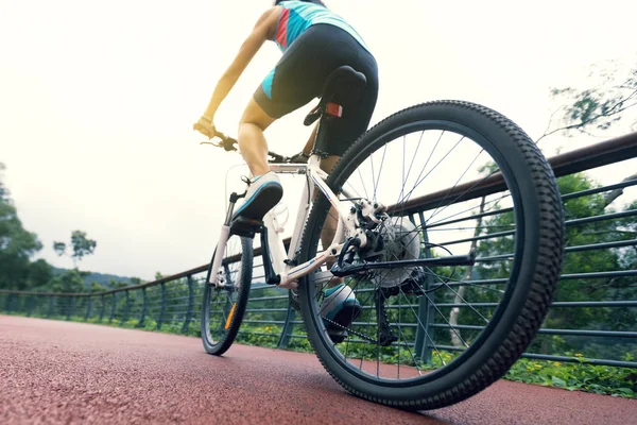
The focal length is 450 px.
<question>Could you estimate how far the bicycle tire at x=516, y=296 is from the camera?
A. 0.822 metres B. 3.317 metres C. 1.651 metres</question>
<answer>A</answer>
